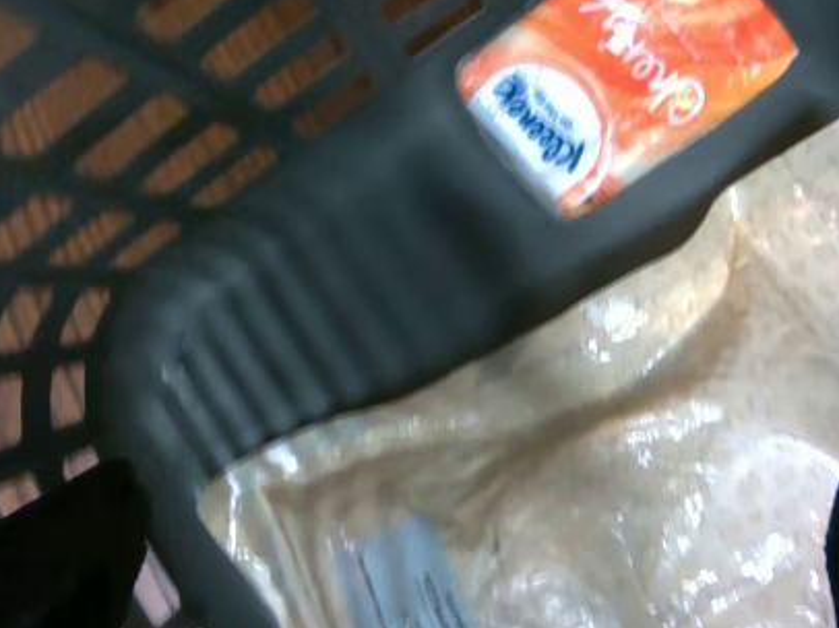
The white label located at <532, 104> — how long is it (centimetres)? A rough figure will do.
Answer:
~4 centimetres
Which sits further from the lens, the basket or the white label located at <532, 104>?
Answer:
The white label
Compared to 4.4 centimetres, is the white label located at <532, 104> wider?
Answer:
No
